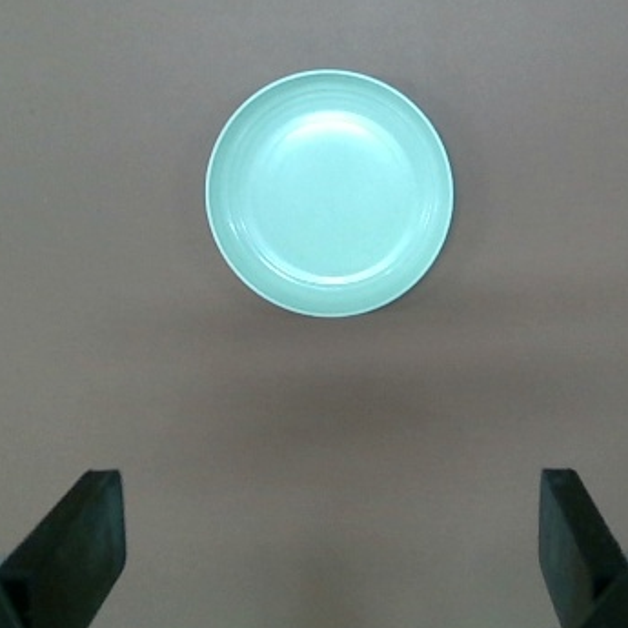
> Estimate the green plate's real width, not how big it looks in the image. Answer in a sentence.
From the image, the width of the green plate is estimated at 19.6cm.
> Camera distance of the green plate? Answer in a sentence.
The green plate is at a depth of 58.2cm.
